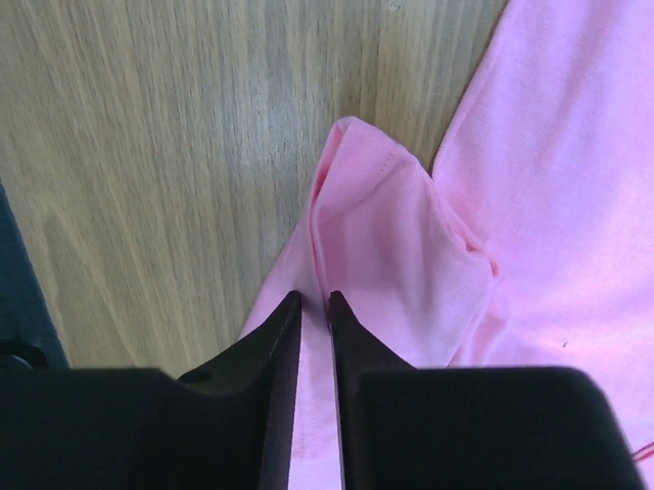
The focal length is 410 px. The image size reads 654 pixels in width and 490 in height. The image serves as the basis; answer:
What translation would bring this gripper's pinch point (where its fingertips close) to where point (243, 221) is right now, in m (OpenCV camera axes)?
(-0.027, -0.029, 0.003)

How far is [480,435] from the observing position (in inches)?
1.20

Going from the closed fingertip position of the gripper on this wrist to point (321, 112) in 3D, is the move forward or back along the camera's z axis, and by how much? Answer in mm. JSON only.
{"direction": "back", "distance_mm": 19}

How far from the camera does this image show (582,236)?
0.138 meters

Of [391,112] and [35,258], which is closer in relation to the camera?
[391,112]

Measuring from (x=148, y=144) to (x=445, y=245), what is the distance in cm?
10.8

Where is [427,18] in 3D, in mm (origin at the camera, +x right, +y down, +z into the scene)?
(28, -66, 115)

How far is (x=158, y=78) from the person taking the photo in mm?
130

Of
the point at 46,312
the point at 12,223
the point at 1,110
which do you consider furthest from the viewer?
the point at 46,312

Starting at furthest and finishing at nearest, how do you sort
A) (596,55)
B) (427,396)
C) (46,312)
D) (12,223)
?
(46,312)
(12,223)
(596,55)
(427,396)

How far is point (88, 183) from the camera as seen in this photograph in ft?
0.496

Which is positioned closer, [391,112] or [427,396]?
[427,396]

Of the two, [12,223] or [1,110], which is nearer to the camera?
[1,110]

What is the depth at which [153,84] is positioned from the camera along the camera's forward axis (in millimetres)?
131

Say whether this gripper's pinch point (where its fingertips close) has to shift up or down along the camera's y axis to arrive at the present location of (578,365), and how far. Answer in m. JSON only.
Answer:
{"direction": "down", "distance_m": 0.029}

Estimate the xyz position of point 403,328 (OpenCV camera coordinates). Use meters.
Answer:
(0.029, 0.031, 0.157)

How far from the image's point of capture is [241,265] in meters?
0.162

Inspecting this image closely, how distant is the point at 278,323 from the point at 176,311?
0.280 ft

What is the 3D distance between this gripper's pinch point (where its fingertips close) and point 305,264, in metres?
0.014

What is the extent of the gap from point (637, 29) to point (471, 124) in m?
0.048

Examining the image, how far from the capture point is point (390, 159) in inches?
5.12

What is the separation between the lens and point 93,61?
0.130 meters

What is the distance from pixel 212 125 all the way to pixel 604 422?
0.437 ft

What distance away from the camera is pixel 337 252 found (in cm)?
14.9

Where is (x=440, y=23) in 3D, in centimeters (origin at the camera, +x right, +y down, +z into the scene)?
(3.2, -6.4, 11.5)
